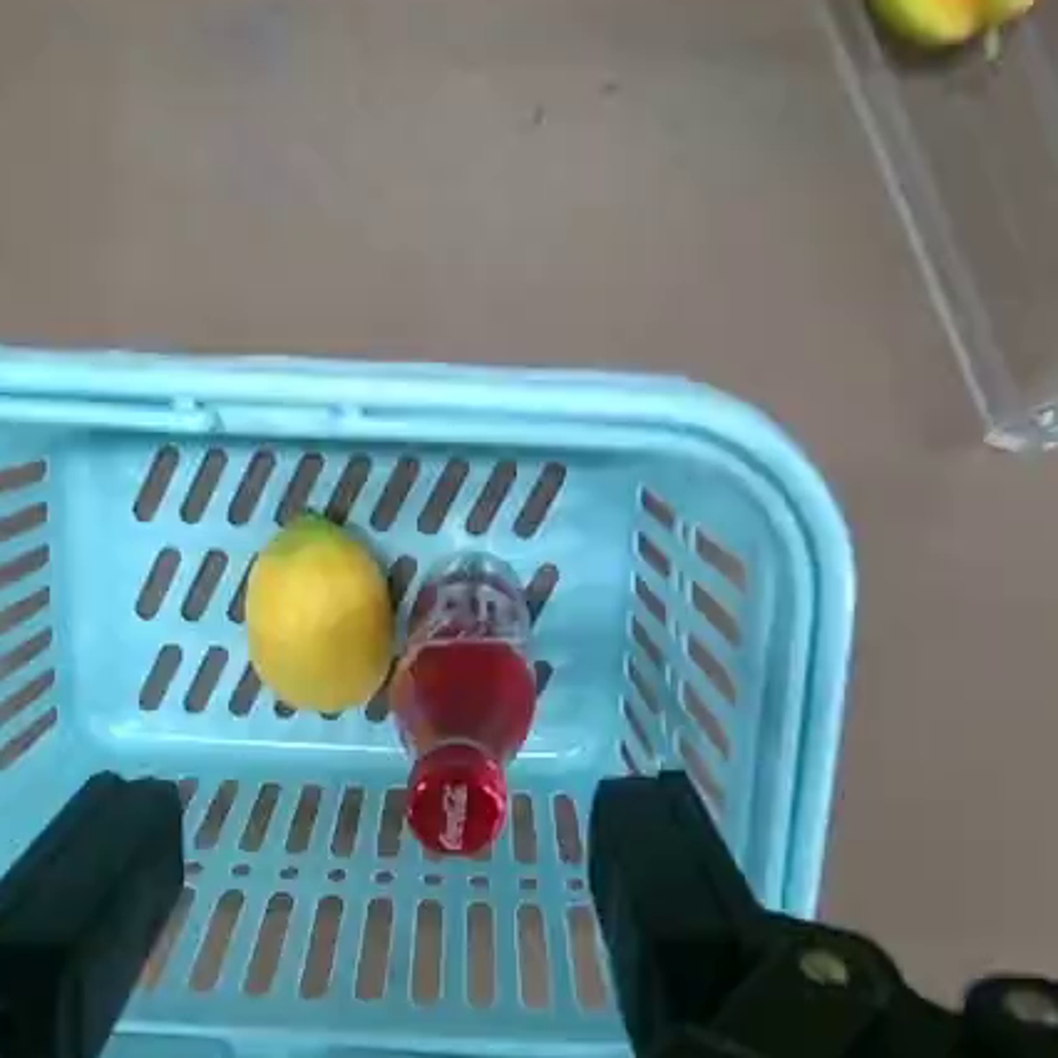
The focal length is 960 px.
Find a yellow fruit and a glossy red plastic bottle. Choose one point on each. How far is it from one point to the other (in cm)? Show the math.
Yellow fruit: at (319, 614), depth ≈ 39.2 cm
Glossy red plastic bottle: at (463, 704), depth ≈ 29.9 cm
Offset in the image plane ≈ 6.0 cm
Depth offset = 39.2 - 29.9 = 9.3 cm
Total distance = sqrt(offset in the image plane^2 + depth offset^2) = sqrt(6.0^2 + 9.3^2) = 11.1 cm
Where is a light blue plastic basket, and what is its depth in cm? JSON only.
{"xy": [746, 634], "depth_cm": 29.1}
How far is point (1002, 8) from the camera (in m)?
0.348
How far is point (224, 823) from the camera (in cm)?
41.2
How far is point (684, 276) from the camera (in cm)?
41.8
